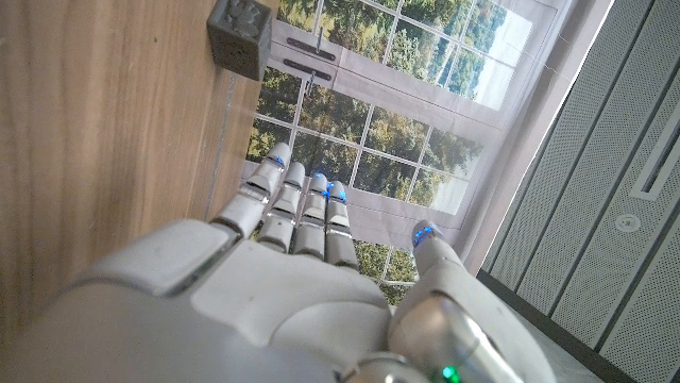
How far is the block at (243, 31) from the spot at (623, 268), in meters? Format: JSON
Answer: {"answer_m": 1.551}
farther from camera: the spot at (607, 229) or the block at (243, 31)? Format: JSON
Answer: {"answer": "spot at (607, 229)"}
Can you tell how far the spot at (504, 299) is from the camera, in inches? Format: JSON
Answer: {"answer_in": 56.6}
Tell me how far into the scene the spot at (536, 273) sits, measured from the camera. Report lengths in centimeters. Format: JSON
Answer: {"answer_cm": 130.6}
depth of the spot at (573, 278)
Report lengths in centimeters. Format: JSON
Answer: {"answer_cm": 115.1}
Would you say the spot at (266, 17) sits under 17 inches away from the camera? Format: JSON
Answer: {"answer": true}
